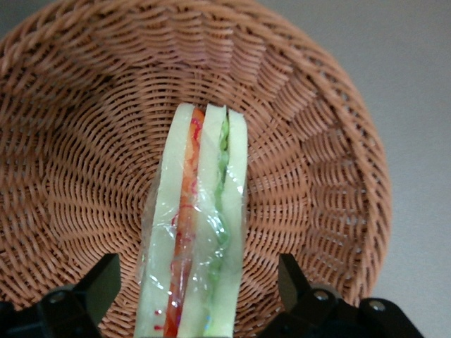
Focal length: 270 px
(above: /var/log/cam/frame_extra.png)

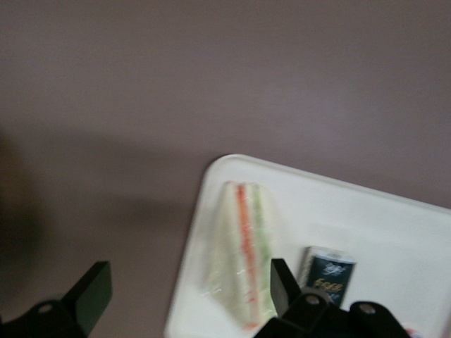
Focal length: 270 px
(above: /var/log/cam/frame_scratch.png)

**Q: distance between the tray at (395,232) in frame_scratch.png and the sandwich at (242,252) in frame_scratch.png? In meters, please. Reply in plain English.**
0.202 meters

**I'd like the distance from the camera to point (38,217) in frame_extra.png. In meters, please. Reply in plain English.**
Roughly 0.224 meters.

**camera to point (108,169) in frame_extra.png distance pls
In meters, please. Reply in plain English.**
Somewhere near 0.216 meters.

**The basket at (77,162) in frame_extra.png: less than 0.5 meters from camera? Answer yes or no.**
yes

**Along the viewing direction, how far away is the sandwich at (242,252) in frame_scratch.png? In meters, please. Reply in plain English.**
It's about 0.345 meters away.

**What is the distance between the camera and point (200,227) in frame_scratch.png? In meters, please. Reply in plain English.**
Approximately 0.338 meters.

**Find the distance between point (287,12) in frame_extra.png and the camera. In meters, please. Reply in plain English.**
About 0.199 meters.

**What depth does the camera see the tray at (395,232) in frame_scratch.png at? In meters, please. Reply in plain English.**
The depth is 0.356 meters.

